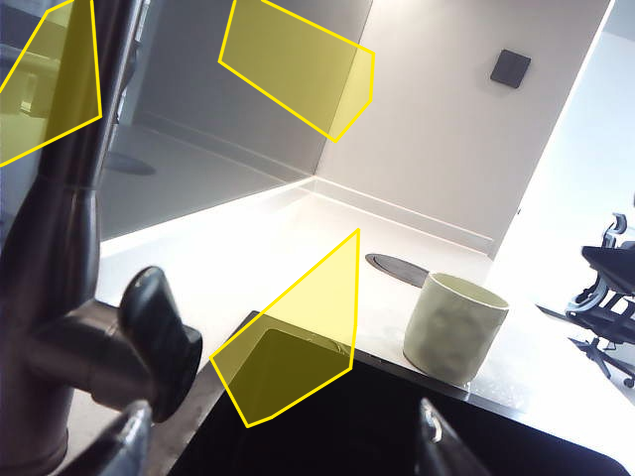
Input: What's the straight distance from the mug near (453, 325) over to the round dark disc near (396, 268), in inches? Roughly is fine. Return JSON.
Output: {"value_in": 15}
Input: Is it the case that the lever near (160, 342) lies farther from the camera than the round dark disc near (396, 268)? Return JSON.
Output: {"value": false}
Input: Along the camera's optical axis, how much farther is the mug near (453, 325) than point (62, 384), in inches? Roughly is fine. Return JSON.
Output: {"value_in": 10}
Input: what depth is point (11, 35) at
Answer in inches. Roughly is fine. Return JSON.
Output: {"value_in": 10}
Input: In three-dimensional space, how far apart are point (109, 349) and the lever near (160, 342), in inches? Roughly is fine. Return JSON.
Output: {"value_in": 2}
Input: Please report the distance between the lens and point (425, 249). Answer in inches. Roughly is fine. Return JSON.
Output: {"value_in": 45}
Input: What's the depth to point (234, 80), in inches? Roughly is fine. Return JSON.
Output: {"value_in": 22}
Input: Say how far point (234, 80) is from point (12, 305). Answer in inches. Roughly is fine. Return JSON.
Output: {"value_in": 17}
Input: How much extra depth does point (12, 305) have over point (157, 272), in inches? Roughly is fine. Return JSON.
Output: {"value_in": 2}
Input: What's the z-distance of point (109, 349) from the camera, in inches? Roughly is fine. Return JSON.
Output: {"value_in": 7}
